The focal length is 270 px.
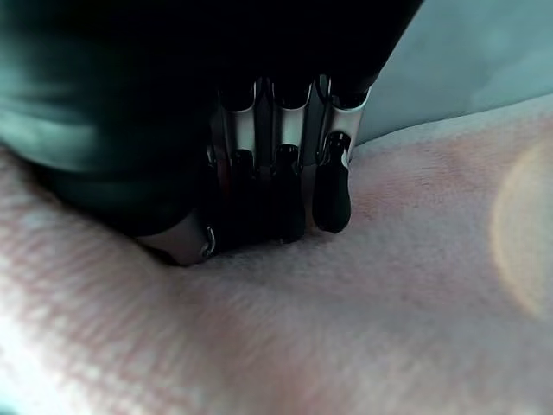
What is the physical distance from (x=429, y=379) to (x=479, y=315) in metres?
0.04

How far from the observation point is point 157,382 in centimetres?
6.6

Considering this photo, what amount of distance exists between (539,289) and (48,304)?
0.544 ft

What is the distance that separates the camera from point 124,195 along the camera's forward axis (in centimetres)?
6.2

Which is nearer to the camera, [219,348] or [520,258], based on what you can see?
[219,348]

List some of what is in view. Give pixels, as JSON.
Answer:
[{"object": "cloth", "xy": [389, 286]}]

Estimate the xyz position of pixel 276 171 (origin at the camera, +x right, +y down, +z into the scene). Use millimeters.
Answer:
(6, -20, 113)

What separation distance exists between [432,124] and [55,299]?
0.550ft

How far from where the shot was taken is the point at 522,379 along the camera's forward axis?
81 mm

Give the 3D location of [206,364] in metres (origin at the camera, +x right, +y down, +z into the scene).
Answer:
(-0.016, 0.040, 0.076)

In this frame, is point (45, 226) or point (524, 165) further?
point (524, 165)

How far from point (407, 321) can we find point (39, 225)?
11.0cm

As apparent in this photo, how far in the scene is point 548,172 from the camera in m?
0.13

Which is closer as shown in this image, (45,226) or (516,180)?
(45,226)

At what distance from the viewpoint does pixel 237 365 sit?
8.1cm

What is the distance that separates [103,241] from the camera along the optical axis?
0.06 metres

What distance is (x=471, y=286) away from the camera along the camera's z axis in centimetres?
10.8

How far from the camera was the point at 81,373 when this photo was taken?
0.204 ft
